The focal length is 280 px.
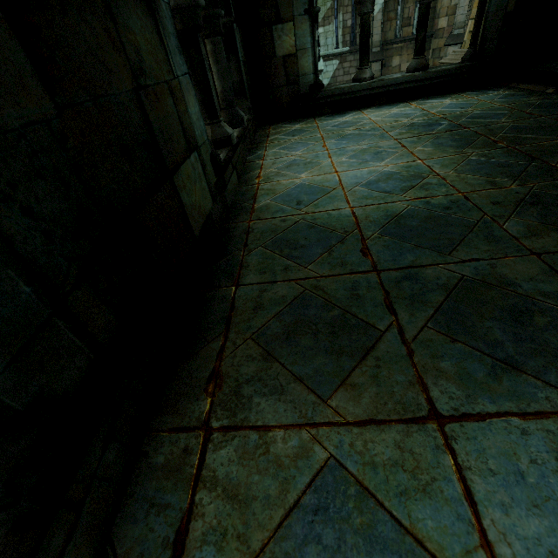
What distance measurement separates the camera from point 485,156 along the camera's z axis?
273 centimetres

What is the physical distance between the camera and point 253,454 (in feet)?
3.30

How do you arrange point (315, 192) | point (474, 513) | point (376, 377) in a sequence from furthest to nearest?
point (315, 192)
point (376, 377)
point (474, 513)

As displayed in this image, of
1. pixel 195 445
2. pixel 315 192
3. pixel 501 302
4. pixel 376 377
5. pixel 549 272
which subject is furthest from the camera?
pixel 315 192

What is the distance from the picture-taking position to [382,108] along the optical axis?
5133 mm

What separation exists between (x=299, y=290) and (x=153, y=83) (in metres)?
1.37

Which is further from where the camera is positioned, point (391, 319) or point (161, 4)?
point (161, 4)

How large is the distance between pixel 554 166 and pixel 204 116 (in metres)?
3.25

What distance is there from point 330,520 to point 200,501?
42 centimetres

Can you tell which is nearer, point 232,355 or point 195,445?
point 195,445

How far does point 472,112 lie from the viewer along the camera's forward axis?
4016mm

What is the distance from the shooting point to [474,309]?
4.42ft

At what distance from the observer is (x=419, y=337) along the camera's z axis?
1272 millimetres

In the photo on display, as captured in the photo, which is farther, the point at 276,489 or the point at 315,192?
the point at 315,192

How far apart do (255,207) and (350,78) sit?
20.0 metres

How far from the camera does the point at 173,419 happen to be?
1153mm

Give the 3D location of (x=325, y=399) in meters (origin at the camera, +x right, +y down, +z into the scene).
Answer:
(0.19, 0.48, 1.12)

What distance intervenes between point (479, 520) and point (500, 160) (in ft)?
9.68

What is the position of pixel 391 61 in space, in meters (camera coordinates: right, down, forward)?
(6.94, -13.47, 17.28)

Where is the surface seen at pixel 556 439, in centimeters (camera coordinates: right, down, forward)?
(90, 52, 90)

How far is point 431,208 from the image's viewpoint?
2.13 meters

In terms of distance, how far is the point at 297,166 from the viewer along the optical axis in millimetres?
3375

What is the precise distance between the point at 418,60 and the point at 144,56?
5569 millimetres
